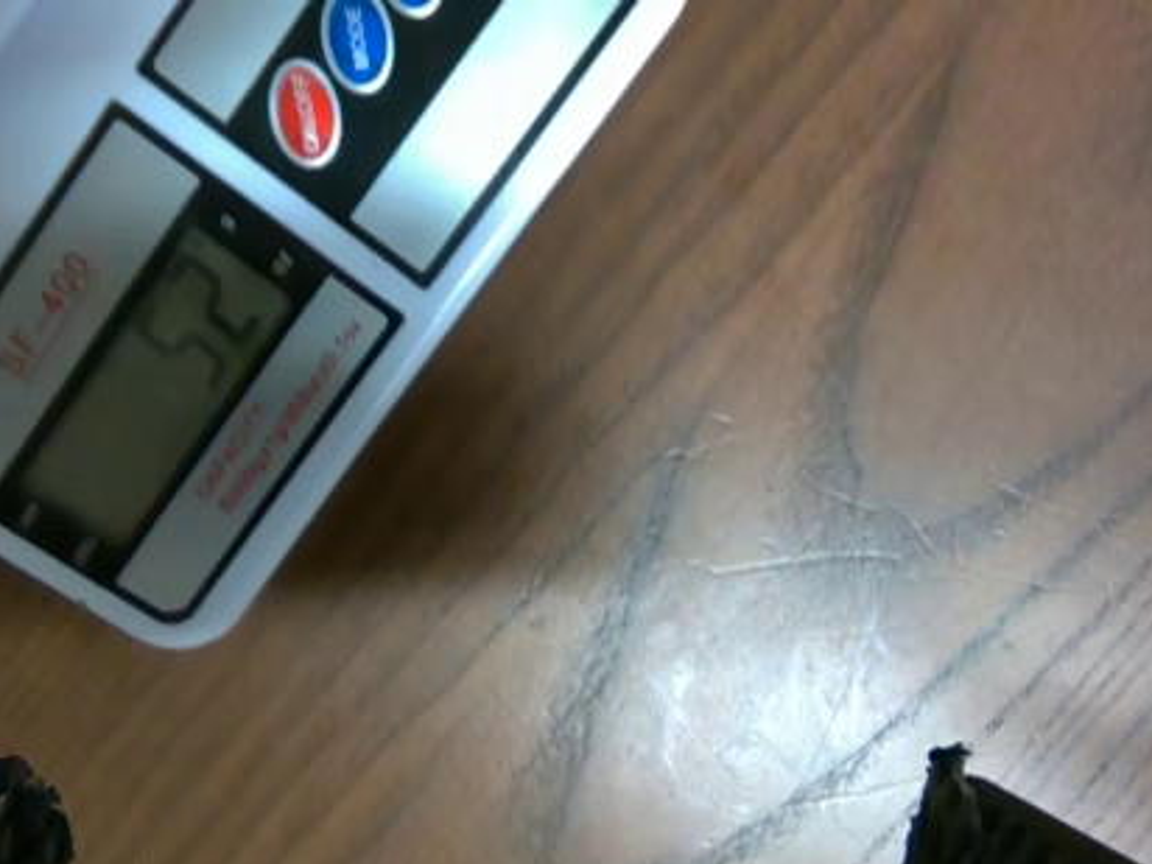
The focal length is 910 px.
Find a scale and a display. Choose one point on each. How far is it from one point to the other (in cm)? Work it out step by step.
Scale: pixel (93, 317), depth ≈ 14.7 cm
Display: pixel (163, 381), depth ≈ 15.1 cm
Offset in the image plane ≈ 1.4 cm
Depth offset = 15.1 − 14.7 = 0.4 cm
Total distance = √(offset in the image plane² + depth offset²) = √(1.4² + 0.4²) = 1.5 cm
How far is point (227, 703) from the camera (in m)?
0.179
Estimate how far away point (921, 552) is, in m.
0.178
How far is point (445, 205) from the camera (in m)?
0.150
